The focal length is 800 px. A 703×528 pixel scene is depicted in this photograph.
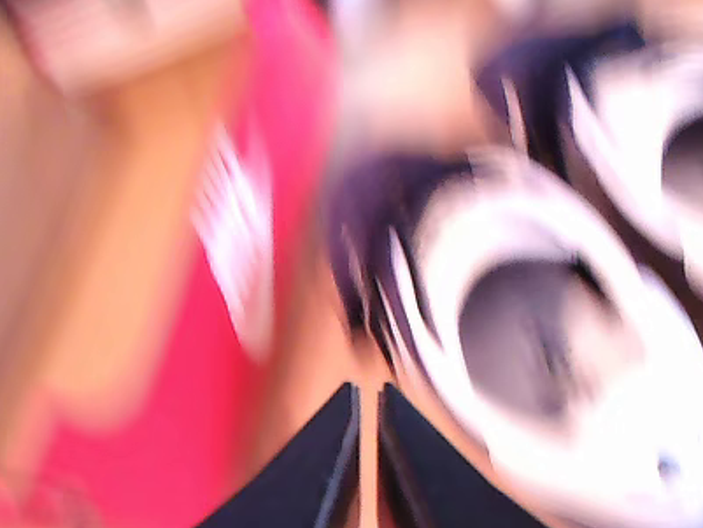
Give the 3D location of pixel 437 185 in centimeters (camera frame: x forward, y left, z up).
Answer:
(32.4, -3.5, 3.2)

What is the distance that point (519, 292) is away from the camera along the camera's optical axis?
307 mm

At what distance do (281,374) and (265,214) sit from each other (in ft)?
0.274

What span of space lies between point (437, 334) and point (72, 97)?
17.05 inches

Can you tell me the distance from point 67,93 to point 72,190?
0.076m

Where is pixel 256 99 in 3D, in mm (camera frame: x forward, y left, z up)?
(431, 52, 90)

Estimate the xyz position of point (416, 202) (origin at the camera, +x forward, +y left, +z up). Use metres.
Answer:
(0.325, -0.027, 0.025)

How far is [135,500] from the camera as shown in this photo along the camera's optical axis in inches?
12.92

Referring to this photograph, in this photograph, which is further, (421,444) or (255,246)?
(255,246)

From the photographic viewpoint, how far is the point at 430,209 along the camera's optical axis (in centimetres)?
31.7

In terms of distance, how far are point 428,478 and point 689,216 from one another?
20.5cm

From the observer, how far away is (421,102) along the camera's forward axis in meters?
0.481

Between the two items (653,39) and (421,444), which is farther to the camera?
(653,39)

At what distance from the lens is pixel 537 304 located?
0.309 metres

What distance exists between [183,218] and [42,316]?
11.9 cm

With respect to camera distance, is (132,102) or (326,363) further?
(132,102)

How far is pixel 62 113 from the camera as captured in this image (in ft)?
1.953

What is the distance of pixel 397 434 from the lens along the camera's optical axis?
11.0 centimetres

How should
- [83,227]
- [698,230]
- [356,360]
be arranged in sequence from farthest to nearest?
[83,227] > [356,360] > [698,230]

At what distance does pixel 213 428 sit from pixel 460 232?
0.141 meters

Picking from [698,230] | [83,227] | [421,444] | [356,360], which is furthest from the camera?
[83,227]

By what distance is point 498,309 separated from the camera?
30.4cm

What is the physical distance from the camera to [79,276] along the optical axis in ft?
1.802
